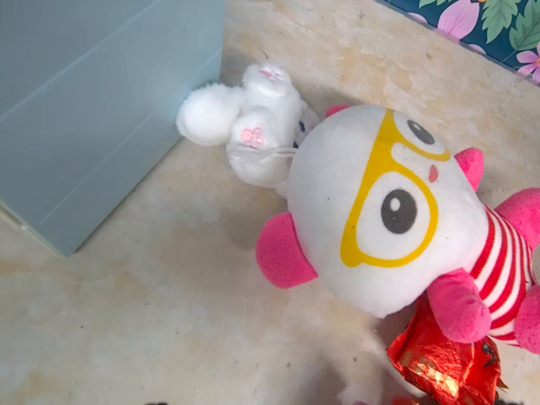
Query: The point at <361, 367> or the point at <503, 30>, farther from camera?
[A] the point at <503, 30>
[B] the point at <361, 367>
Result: [A] the point at <503, 30>
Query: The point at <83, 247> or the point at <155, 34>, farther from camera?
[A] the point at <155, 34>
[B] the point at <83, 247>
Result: [B] the point at <83, 247>
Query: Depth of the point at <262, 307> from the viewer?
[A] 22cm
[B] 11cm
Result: [A] 22cm
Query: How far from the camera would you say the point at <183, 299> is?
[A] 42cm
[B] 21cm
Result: [B] 21cm
